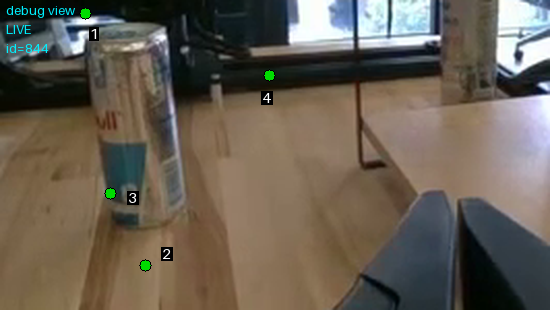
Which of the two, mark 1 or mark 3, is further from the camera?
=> Of the two, mark 1 and mark 3, the farther is mark 1.
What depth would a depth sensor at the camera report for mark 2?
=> The depth of mark 2 is 0.458 metres.
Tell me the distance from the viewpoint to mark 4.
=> From where the picture was taken, mark 4 is about 0.771 metres away.
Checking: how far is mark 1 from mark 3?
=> distance from mark 1 to mark 3 is roughly 0.676 metres
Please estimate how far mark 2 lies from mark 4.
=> The Euclidean distance from mark 2 to mark 4 measures 0.360 metres.
